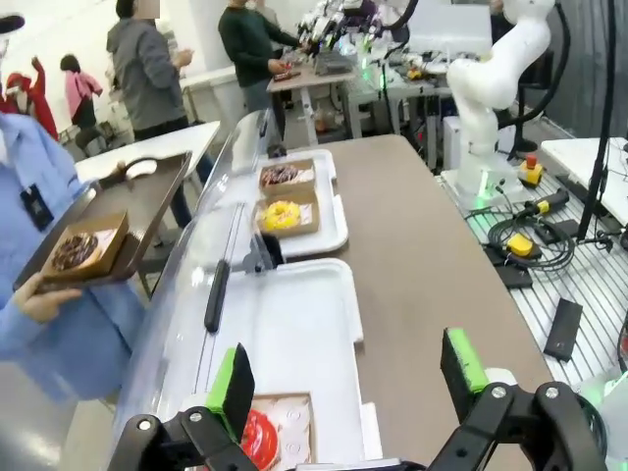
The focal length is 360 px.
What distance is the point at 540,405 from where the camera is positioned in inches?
3.39

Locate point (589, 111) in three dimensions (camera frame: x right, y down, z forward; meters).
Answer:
(2.569, -1.197, 2.427)

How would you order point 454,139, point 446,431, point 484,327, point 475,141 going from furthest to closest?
point 454,139
point 475,141
point 484,327
point 446,431

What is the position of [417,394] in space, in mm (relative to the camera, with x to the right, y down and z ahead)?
(134, 199, 414)

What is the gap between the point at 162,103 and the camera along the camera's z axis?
157.6 centimetres

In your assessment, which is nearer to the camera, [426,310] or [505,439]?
[505,439]

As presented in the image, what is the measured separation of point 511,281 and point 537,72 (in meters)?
2.267

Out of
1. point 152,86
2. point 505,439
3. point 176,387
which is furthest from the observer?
point 152,86

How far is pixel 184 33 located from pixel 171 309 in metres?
3.491

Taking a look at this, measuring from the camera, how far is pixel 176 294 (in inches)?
14.85

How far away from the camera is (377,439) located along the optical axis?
0.354m

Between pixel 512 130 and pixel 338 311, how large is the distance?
6.895 feet

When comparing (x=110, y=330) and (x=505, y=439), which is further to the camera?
(x=110, y=330)

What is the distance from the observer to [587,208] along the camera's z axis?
0.600 meters

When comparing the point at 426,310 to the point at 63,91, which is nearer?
the point at 426,310

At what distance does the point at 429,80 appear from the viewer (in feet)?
7.290

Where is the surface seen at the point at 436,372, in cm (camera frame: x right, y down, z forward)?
(16.5, 17.7, 43.5)

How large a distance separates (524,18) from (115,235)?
3.317 feet

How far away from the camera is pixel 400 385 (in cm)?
43.0

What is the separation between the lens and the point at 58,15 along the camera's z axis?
9.491 feet

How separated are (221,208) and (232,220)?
0.049m

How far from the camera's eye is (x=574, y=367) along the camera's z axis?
50.5cm

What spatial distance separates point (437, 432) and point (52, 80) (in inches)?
199.06
